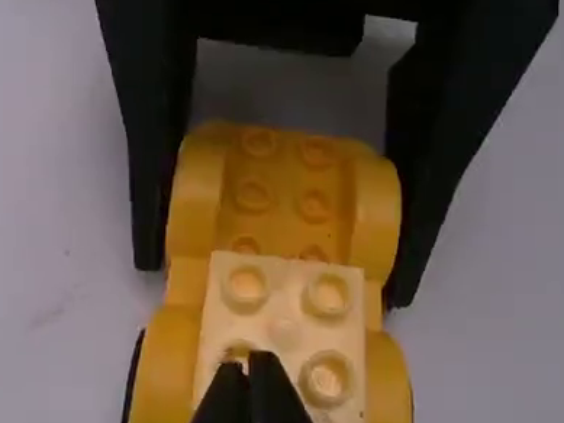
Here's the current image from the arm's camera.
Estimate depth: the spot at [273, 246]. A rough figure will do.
approximately 14cm
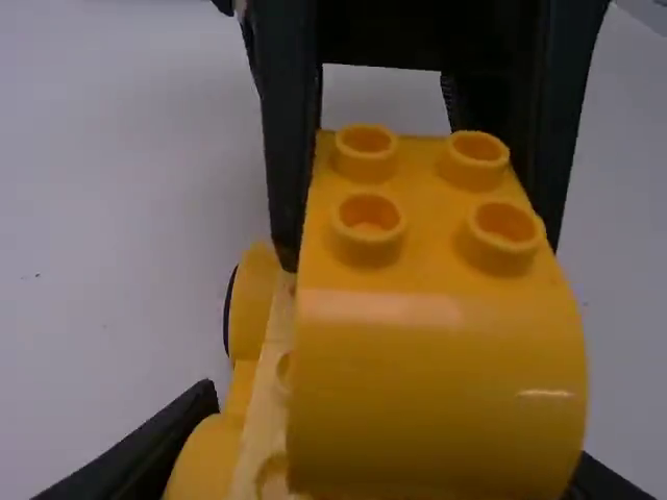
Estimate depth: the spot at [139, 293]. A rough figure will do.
approximately 13cm
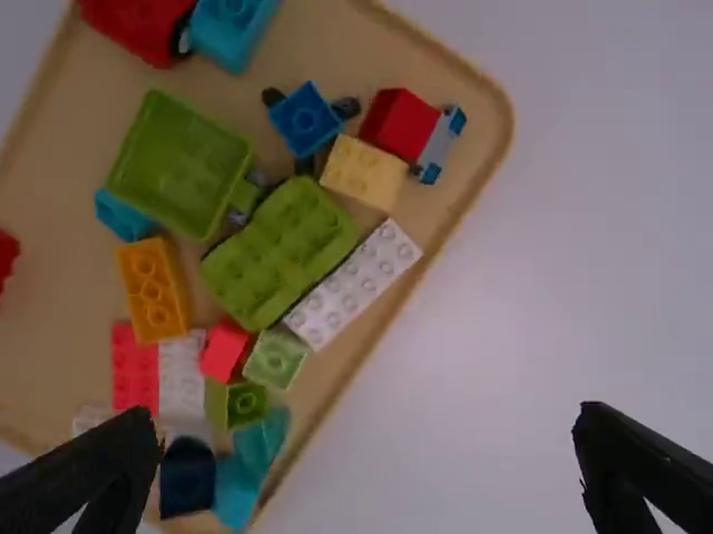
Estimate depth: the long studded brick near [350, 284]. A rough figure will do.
approximately 28cm
